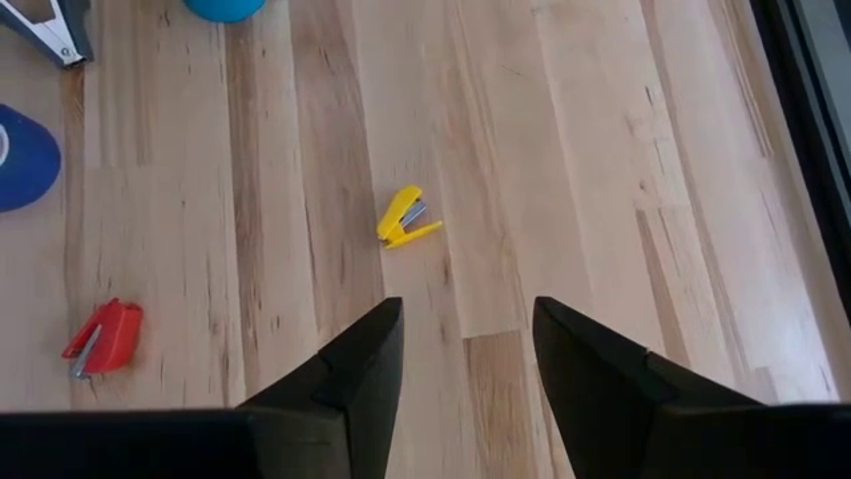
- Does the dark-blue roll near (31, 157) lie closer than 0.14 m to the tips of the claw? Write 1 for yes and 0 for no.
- 0
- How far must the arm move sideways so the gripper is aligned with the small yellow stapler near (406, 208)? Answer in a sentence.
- The side-to-side move that centers the gripper on the small yellow stapler near (406, 208) is 2.8 cm to the left.
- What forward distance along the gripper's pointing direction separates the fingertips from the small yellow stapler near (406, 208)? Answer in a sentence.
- Measured along the approach axis, the fingertips are short of the small yellow stapler near (406, 208) by 16.1 cm.
